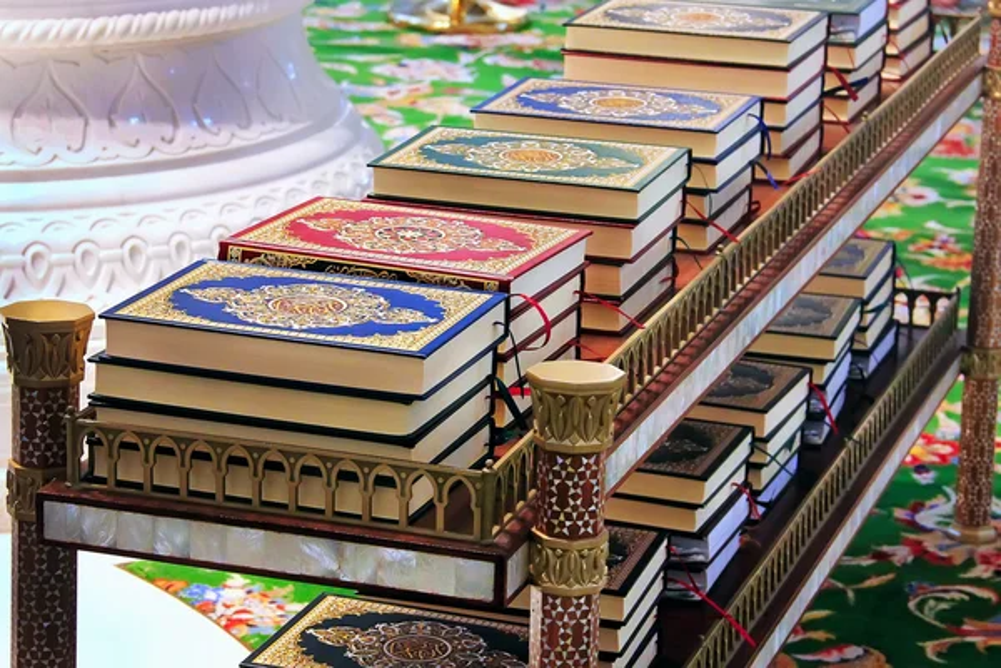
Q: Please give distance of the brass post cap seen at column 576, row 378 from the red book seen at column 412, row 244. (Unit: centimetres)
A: About 30.8 cm, straight-line.
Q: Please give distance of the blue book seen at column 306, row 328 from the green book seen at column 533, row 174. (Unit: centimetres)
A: About 39.4 cm, straight-line.
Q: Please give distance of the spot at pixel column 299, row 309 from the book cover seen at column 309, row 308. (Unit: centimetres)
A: About 0.8 cm, straight-line.
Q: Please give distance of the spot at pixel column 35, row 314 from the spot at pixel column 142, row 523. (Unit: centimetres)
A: About 14.0 cm, straight-line.
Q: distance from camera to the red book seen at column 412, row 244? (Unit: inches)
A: About 78.4 in from the camera.
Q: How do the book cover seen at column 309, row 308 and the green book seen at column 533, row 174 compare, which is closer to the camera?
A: The book cover sits closer.
